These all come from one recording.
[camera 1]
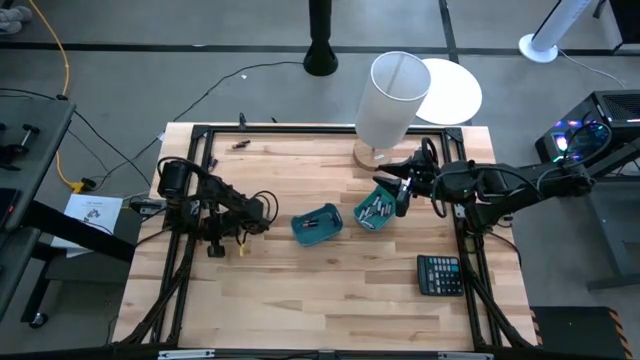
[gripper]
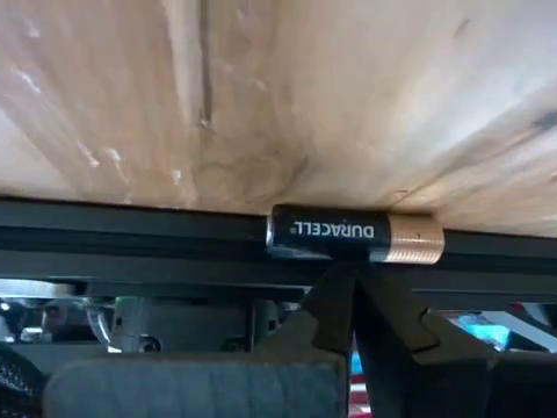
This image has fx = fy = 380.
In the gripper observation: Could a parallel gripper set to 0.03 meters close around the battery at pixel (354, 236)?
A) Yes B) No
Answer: A
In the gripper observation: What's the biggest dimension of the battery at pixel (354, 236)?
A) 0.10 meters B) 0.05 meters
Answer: B
